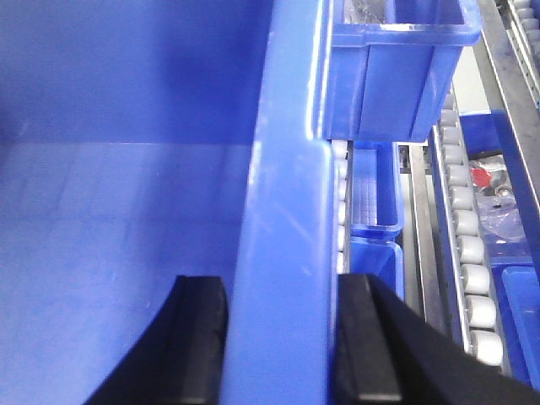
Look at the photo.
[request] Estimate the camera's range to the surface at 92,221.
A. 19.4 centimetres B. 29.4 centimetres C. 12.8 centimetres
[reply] B.
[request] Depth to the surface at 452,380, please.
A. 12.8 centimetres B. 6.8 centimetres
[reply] B.
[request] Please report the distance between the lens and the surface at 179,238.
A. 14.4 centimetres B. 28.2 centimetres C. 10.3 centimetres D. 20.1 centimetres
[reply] B.
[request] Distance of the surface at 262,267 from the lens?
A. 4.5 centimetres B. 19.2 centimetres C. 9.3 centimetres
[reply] C.
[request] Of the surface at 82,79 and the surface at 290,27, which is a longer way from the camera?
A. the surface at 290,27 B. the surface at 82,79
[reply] B.
